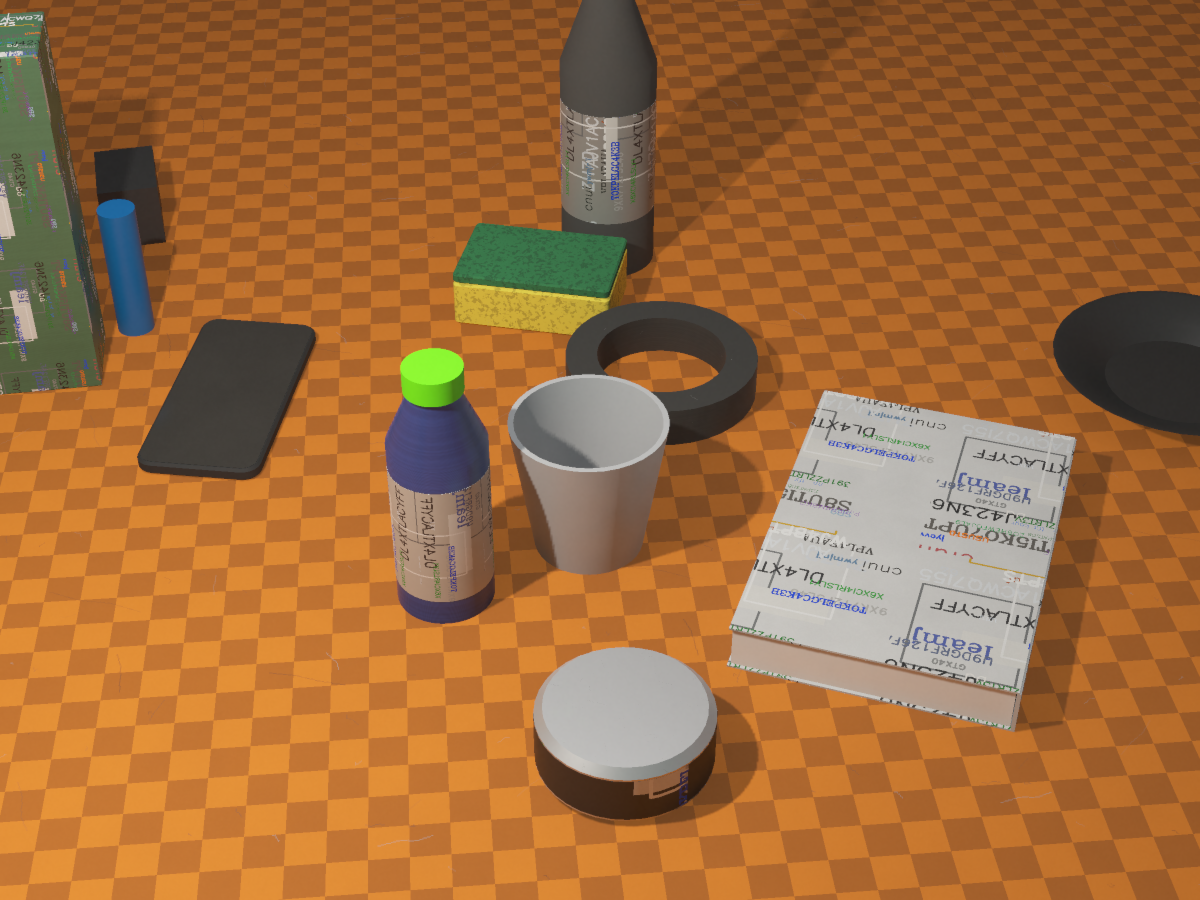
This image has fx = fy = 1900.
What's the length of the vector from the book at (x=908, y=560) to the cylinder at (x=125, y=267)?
50.3 centimeters
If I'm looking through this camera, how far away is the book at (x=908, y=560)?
97.0 centimeters
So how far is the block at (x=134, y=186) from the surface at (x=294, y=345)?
18.0 centimeters
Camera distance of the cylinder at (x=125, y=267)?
114.3 centimeters
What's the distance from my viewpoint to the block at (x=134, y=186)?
123.5 centimeters
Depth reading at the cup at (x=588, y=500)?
95.7 centimeters
